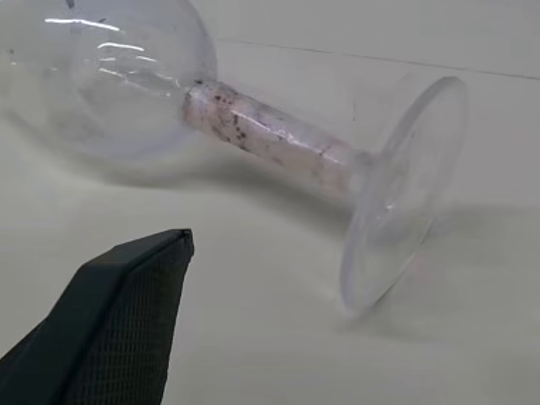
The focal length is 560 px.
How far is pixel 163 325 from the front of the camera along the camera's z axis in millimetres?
88

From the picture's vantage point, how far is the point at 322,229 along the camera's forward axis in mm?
193

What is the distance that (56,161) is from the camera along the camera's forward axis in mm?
221

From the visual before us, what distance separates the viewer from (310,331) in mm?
161

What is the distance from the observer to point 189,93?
19.7cm

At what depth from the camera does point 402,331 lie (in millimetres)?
160

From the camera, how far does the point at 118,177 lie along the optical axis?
0.213m

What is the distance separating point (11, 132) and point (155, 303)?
0.178 metres

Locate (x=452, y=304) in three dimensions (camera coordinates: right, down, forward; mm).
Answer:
(55, 31, 166)

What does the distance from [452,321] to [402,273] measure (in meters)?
0.023

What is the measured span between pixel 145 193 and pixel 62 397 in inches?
5.89

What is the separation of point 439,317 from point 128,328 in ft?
0.372

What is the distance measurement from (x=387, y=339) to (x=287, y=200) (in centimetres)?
6.6

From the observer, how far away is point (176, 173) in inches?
8.41

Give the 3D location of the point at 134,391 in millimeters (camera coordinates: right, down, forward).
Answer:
(-18, 25, 75)

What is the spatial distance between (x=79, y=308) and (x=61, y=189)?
14.8 cm

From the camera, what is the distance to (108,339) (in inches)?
2.72

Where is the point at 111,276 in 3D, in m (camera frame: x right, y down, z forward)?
(-0.021, 0.010, 0.078)

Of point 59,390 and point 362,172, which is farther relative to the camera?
point 362,172
